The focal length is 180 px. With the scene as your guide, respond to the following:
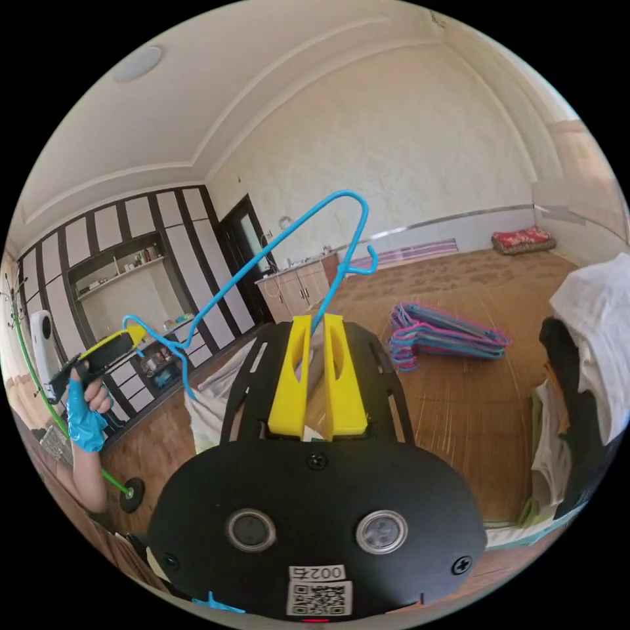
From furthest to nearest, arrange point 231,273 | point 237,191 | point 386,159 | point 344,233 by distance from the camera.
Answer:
point 231,273
point 237,191
point 344,233
point 386,159

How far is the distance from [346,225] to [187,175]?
148.73 inches

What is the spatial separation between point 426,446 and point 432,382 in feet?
0.790

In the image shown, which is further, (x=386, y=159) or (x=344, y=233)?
(x=344, y=233)

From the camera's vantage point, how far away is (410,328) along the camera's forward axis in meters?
0.608

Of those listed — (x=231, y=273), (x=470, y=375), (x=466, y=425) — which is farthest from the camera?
(x=231, y=273)

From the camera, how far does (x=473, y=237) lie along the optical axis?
164.2cm

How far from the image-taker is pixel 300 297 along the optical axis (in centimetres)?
283.3

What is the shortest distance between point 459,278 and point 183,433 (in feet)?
10.891

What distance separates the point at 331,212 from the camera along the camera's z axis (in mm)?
2471

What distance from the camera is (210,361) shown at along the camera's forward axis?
133.28 inches

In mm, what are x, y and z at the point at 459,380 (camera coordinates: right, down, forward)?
(480, 212, 485)

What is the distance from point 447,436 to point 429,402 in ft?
0.433

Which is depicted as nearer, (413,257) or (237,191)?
(413,257)

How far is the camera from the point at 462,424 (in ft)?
1.161

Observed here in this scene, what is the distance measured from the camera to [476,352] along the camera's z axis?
47.2 cm

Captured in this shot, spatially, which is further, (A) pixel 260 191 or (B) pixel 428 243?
(A) pixel 260 191

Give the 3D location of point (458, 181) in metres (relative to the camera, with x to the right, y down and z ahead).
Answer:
(1.664, -1.600, 1.400)

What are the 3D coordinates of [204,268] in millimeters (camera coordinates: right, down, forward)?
(-2442, -1061, 3463)

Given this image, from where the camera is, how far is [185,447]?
4.603 feet

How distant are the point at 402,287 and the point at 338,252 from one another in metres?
1.498

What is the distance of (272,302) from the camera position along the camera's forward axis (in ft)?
10.547

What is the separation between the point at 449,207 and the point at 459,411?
2.353 meters
